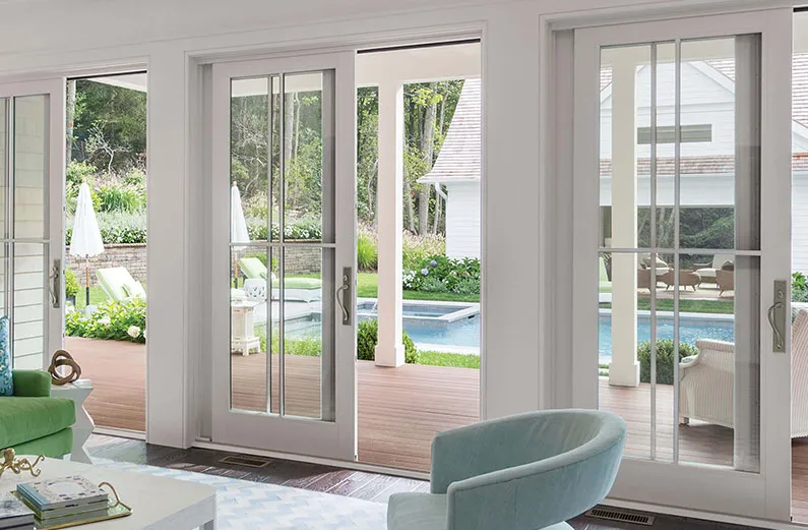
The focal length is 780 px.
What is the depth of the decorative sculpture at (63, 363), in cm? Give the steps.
Edge pixels: (61, 349), (61, 385)
Real size ≈ 19.0 cm
Size in the image = 385 - 349 = 36 px
Distance = focal length · real size / size in the image = 780 · 19.0 / 36 = 411.7 cm
